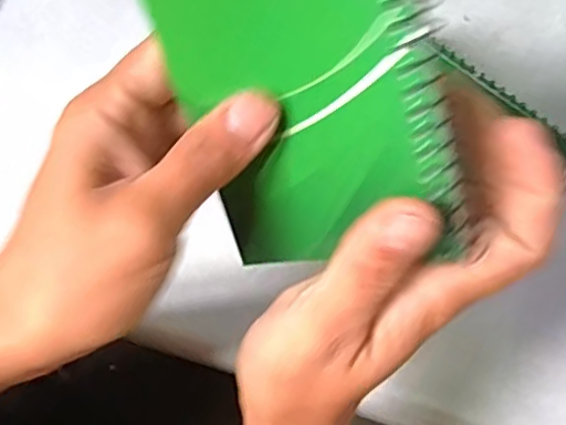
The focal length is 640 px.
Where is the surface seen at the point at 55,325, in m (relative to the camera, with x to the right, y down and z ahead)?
(-0.069, 0.034, 0.193)

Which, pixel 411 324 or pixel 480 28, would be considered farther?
pixel 480 28

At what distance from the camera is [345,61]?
0.636 feet

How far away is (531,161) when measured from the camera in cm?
20.0

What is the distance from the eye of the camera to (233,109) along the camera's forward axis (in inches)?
7.86

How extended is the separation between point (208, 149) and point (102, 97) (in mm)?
38

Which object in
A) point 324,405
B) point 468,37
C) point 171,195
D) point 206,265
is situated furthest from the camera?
point 468,37

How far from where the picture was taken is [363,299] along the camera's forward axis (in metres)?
0.200

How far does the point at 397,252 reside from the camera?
191 millimetres

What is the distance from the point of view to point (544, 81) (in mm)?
429

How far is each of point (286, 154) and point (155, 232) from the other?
52mm

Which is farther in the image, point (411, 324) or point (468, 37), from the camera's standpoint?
point (468, 37)

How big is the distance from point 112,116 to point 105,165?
0.61 inches

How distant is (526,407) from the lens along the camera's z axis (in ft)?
1.189

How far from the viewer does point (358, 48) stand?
19.2 centimetres

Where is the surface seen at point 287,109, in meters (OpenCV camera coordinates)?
(0.001, -0.033, 0.204)

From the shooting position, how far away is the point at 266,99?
7.87 inches

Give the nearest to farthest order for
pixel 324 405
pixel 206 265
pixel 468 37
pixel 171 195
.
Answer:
pixel 171 195 < pixel 324 405 < pixel 206 265 < pixel 468 37

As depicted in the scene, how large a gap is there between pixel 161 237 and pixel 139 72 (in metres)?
0.054

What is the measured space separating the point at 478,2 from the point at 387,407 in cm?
26.6

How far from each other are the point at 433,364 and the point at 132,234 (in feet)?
0.734

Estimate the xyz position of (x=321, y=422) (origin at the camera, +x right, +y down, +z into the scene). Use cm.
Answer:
(1.2, 7.0, 22.8)

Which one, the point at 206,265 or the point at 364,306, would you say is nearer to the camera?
the point at 364,306
